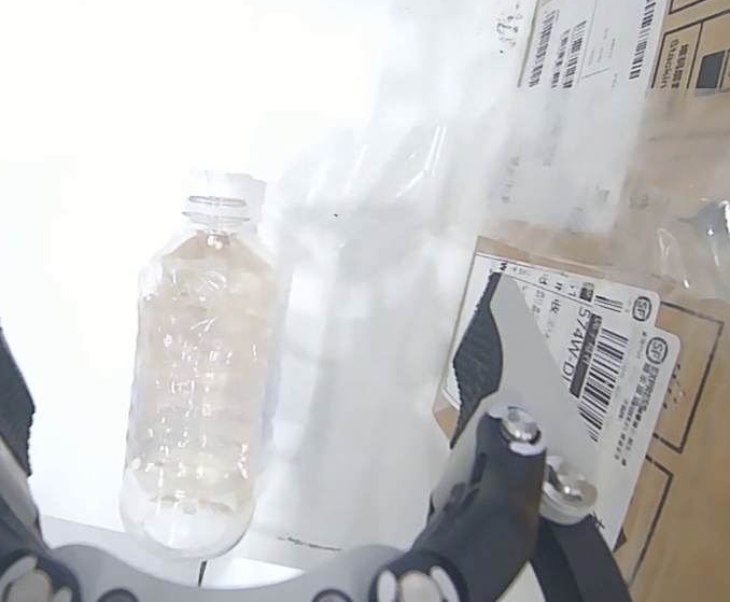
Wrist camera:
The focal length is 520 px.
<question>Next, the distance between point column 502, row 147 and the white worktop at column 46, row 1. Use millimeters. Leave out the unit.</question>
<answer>245</answer>
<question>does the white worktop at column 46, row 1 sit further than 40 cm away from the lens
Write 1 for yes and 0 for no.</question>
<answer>0</answer>
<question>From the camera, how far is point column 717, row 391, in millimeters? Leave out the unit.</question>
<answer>139</answer>
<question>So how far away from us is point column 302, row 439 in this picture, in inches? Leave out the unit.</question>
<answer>11.8</answer>
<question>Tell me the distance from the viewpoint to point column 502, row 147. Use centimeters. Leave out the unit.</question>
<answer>27.7</answer>
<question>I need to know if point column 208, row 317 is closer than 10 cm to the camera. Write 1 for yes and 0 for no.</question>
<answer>0</answer>
